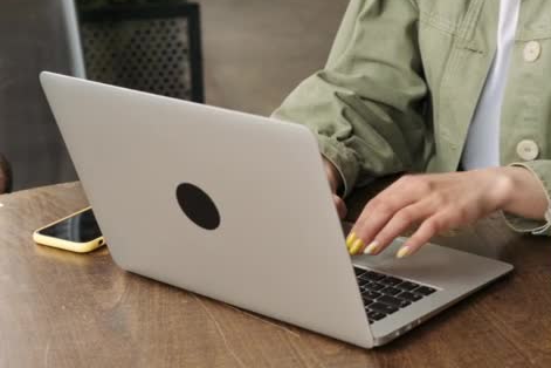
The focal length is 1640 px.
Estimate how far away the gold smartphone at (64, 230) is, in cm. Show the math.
Opposite edges: (35, 242), (94, 216)
Physical span parallel to the image plane: about 7.0 cm
Apparent span = sqrt((94 - 35)^2 + (242 - 216)^2) = 64 px
Distance = focal length * physical span / apparent span = 1640 * 7.0 / 64 = 179.4 cm
